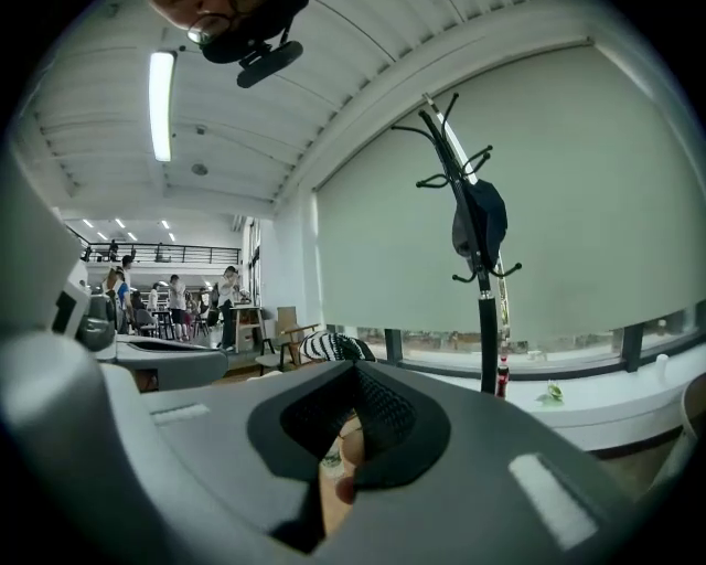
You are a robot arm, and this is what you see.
Operator: Tell me the distance from the camera to the point at (374,227). [meters]
Robot: 1.38 m
Operator: Is it the point at (448,329) or the point at (481,226) that's farther from the camera?
Robot: The point at (448,329)
Operator: For my depth test, please say which of the point at (346,159) and the point at (437,363) is the farther object.
Robot: The point at (346,159)
Operator: From this vantage point, how far off is the point at (386,136)? [meters]
Robot: 1.24 m
Operator: dist the point at (374,227) to the point at (481,226)? [meters]
Robot: 1.06 m
Operator: what is distance of the point at (348,312) to the camera
[meters]
Robot: 1.63 m
